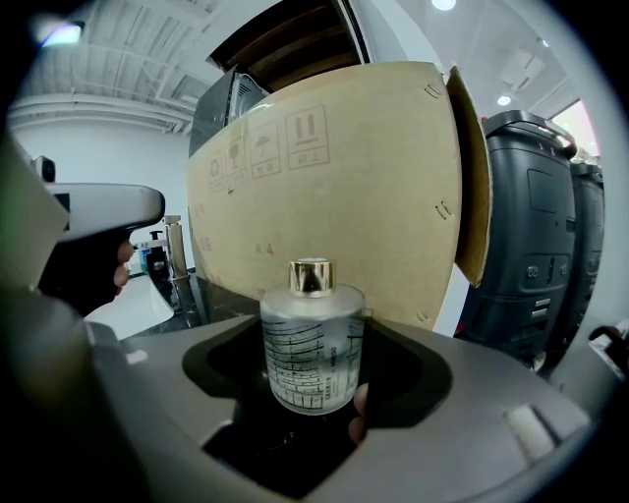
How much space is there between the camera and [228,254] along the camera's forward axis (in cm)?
25.1

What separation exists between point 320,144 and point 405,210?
0.354ft

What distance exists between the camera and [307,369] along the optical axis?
0.06 meters

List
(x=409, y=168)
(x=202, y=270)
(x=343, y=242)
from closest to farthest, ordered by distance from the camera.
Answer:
(x=409, y=168), (x=343, y=242), (x=202, y=270)

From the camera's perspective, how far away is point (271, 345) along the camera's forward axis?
0.07 meters

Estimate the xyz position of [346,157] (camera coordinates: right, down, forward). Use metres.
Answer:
(0.030, -0.088, 0.133)

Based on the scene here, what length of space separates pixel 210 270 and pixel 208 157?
9.59 inches

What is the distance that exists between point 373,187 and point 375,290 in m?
0.11

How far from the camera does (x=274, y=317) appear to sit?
67 mm

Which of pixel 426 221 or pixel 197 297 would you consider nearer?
pixel 426 221

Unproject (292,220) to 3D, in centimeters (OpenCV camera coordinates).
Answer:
(-2.8, -3.1, 17.6)

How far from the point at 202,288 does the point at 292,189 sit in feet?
0.99

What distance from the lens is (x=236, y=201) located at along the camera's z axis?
205mm

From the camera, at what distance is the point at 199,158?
0.23m

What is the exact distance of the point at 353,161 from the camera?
13.2 centimetres

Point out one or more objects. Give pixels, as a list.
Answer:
- round frosted glass bottle (313, 344)

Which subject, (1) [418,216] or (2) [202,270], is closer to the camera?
(1) [418,216]

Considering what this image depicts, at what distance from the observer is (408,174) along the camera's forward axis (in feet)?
0.39
